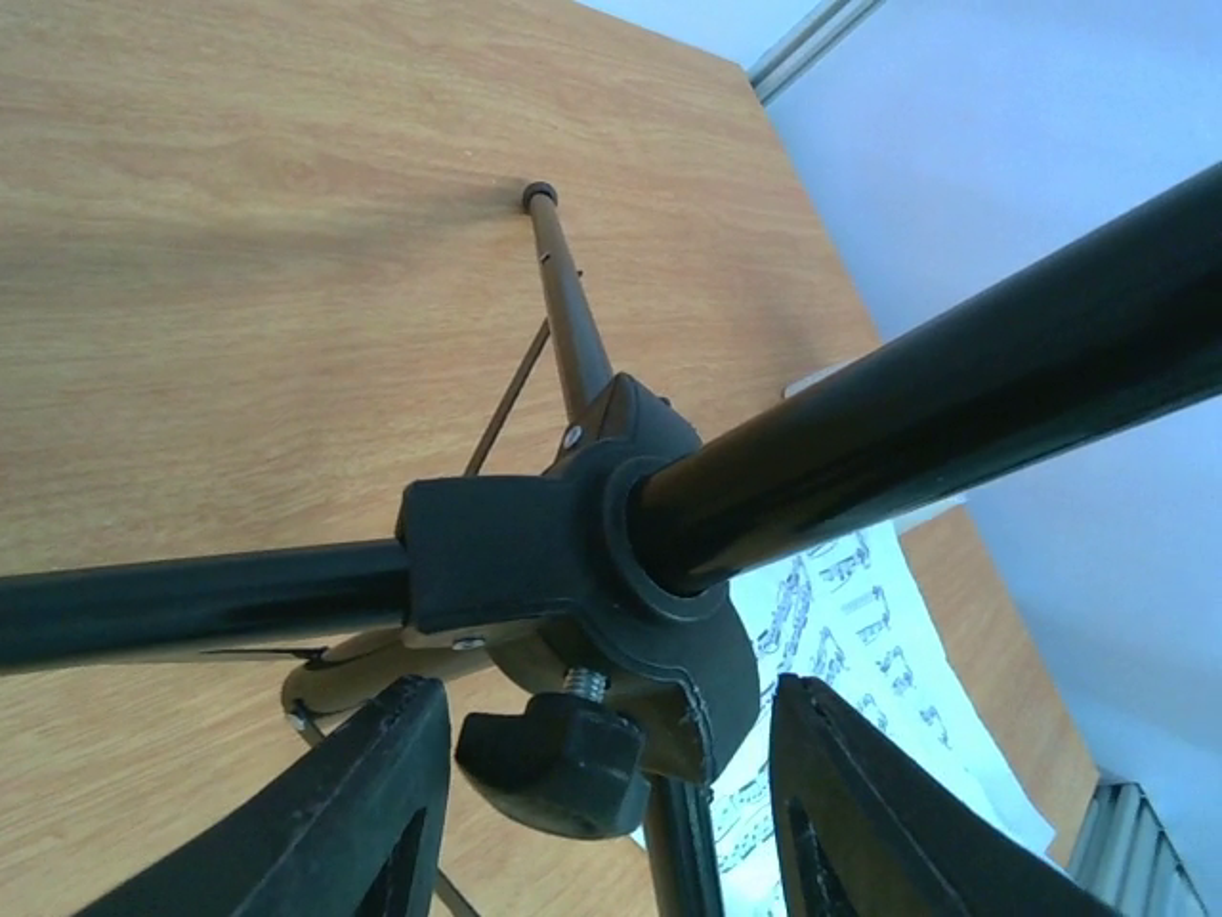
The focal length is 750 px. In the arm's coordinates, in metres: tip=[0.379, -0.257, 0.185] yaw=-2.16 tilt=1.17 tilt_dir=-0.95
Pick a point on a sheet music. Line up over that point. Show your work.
Sheet music: at (837, 612)
Going straight down, the gripper lands at: (610, 717)
Error right in the picture ≈ 0.302 m
Error up in the picture ≈ 0.139 m
Picture right, in the arm's axes = (cos(yaw), sin(yaw)) = (cos(-2.16), sin(-2.16)) = (-0.556, -0.831)
Picture up, in the arm's axes = (-sin(yaw), cos(yaw)) = (0.831, -0.556)
Move = error right × picture right + error up × picture up = 0.302 × (-0.556, -0.831) + 0.139 × (0.831, -0.556) = (-0.052, -0.328) m
Target = tip + move = (0.379, -0.257) + (-0.052, -0.328) = (0.327, -0.585) m
Distance to move = √((-0.052)² + (-0.328)²) = 0.332 m
Lined up already (within 0.02 m)? 0.332 ≥ 0.02, so no
